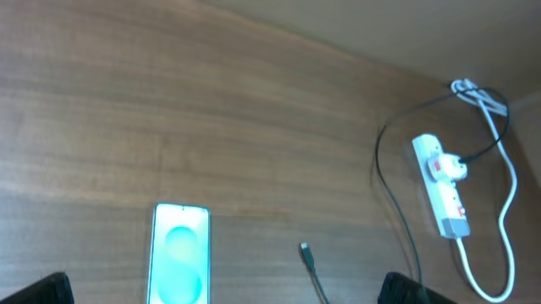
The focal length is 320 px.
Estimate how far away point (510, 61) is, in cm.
73.3
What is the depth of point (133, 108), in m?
0.421
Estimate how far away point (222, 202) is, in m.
0.422
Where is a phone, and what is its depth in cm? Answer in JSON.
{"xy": [179, 277], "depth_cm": 35.7}
